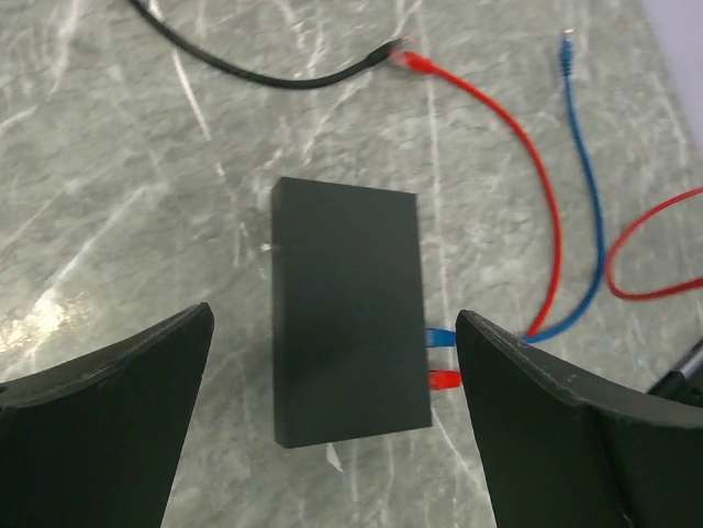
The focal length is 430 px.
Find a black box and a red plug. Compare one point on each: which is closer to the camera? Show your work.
Black box: pixel (349, 352), depth ≈ 26.2 cm
Red plug: pixel (413, 61), depth ≈ 33.7 cm
Compare the depths: 26.2 < 33.7
Closer: black box
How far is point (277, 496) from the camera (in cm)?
25.4
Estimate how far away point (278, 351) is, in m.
0.255
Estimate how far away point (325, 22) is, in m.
0.327
